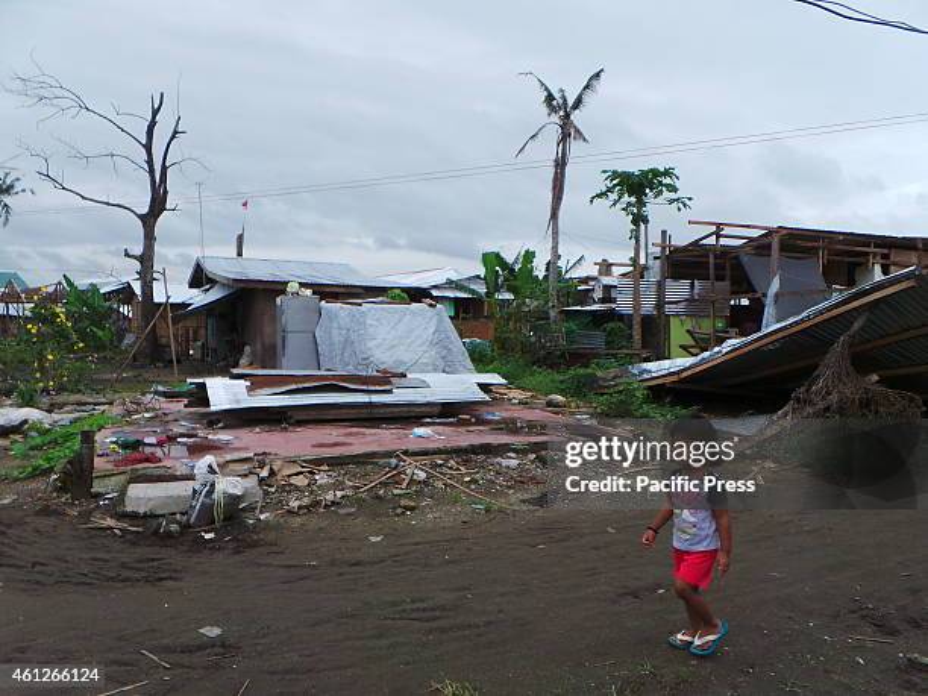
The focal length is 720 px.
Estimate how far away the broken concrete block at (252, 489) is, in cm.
583.2
